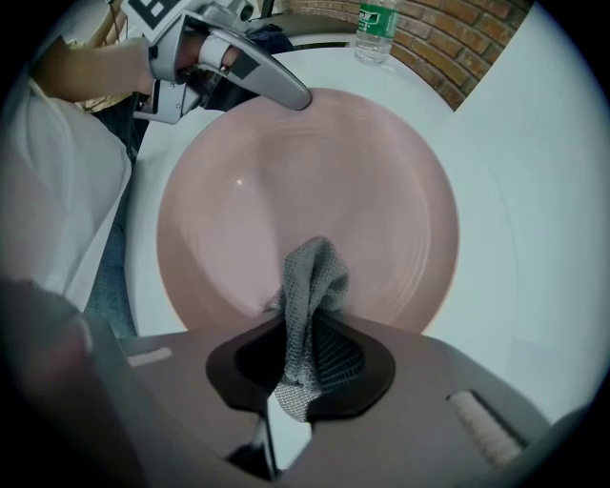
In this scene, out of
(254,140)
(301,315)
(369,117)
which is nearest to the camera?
(301,315)

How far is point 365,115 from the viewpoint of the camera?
0.346 ft

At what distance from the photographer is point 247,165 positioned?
0.13m

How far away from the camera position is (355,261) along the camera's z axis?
11.5cm

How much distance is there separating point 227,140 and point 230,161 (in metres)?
0.02

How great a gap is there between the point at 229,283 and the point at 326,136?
0.566ft

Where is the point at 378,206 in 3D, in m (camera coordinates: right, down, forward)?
(0.065, -0.029, 0.116)

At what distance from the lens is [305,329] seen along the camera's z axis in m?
0.09

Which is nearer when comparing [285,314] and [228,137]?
[285,314]

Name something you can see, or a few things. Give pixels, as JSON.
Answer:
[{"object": "grey mesh cloth", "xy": [314, 277]}]

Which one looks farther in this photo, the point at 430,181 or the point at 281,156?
the point at 281,156

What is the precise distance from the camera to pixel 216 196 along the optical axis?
128 millimetres

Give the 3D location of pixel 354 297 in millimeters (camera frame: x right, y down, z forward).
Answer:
(39, 47, 107)

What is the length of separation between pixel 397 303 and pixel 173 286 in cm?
21.0

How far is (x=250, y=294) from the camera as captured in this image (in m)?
0.12

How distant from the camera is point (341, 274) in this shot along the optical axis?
106 mm

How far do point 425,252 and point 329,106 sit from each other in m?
0.16

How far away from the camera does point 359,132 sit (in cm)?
11.6
